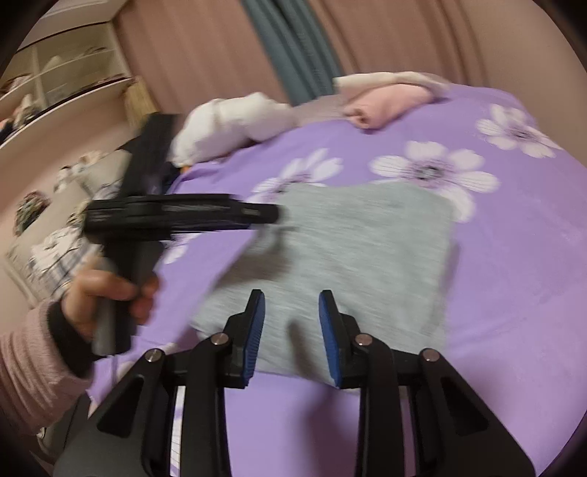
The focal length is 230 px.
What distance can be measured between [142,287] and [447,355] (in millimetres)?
241

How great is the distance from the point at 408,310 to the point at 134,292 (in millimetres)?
205

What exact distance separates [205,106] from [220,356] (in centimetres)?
79.0

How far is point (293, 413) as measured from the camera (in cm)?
13.6

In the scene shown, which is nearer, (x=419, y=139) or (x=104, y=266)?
(x=104, y=266)

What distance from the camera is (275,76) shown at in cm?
114.5

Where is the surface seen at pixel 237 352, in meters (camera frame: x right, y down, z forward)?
(-0.021, 0.041, 0.072)

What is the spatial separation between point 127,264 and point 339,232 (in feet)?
0.60

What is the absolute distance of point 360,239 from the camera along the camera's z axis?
0.19 meters

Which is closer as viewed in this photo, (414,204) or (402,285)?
(402,285)

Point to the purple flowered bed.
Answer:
[514,294]

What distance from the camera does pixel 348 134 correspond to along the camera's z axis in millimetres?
504

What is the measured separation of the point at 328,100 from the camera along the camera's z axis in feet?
3.20

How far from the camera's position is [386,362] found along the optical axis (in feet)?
0.20

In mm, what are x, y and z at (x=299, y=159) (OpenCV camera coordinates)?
(12, -206, 554)

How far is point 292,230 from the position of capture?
8.88 inches

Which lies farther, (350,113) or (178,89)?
(178,89)

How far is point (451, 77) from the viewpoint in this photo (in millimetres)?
803
